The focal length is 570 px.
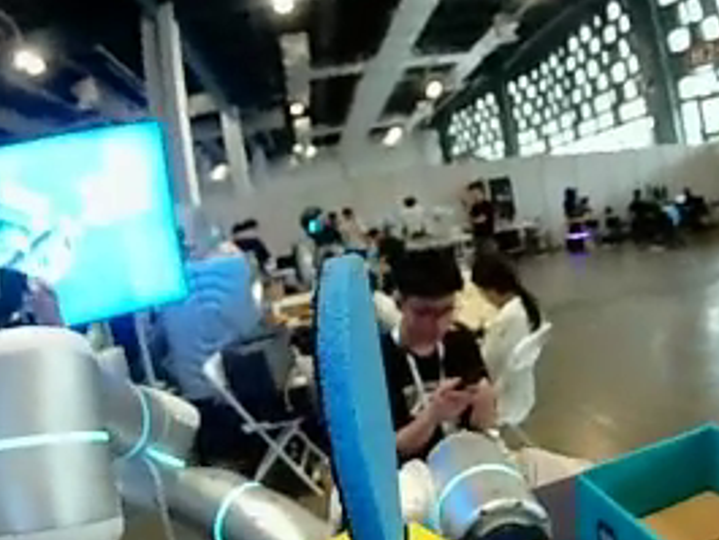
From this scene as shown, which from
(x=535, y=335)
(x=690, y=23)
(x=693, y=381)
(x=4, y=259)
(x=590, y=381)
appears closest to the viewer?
(x=4, y=259)

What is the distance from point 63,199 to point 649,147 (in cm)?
780.5

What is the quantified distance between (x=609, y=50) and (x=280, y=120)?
4.978 meters

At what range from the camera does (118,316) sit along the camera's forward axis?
1850 mm

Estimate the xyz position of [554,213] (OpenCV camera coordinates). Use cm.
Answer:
(284.5, -86.6, 800.7)

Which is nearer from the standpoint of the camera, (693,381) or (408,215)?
(693,381)

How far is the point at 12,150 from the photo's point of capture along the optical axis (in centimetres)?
164.9

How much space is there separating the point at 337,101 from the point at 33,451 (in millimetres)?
8180

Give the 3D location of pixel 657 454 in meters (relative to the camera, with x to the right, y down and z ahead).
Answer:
(0.508, 0.309, 0.841)

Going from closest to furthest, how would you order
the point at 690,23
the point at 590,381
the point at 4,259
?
the point at 4,259
the point at 590,381
the point at 690,23

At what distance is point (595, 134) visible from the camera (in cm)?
792.5

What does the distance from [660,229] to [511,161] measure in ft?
7.848

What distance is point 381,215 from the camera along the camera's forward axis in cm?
781.8

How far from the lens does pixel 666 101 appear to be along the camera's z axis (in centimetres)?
697.5

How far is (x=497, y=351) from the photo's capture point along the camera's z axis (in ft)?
7.585

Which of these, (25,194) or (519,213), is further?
(519,213)

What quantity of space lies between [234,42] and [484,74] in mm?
3762

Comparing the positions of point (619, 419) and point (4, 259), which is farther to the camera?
point (619, 419)

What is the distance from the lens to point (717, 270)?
231.41 inches

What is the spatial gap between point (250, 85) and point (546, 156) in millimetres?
4410

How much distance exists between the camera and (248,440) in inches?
122.56

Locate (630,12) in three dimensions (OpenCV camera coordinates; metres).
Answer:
(3.888, -3.876, 7.102)

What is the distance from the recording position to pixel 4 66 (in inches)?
223.93
